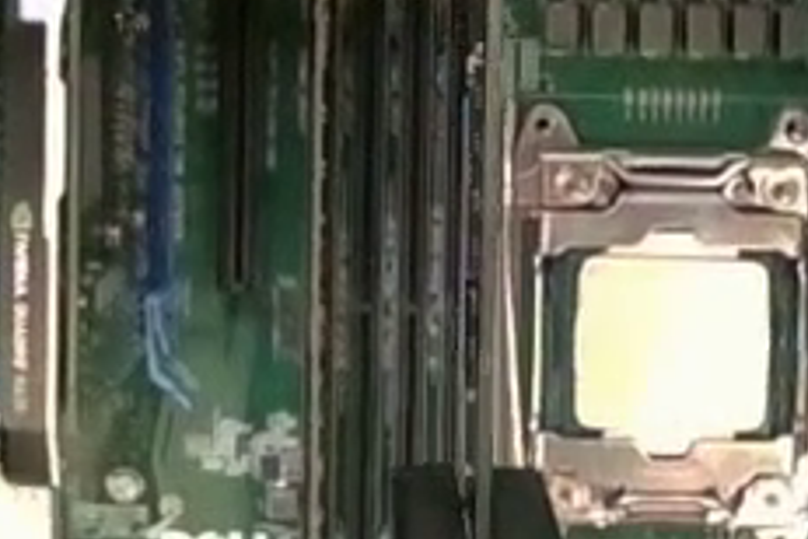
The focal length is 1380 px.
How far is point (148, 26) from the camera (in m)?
0.289
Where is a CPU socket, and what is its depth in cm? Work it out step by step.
Position in the image: (673, 316)
Opposite edges: (675, 155), (675, 523)
Size in the image = 523 - 155 = 368 px
Physical size ≈ 8.2 cm
Distance from the camera = focal length * physical size / size in the image = 1380 * 8.2 / 368 = 30.7 cm
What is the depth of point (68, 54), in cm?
23.8
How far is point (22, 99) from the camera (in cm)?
23.9
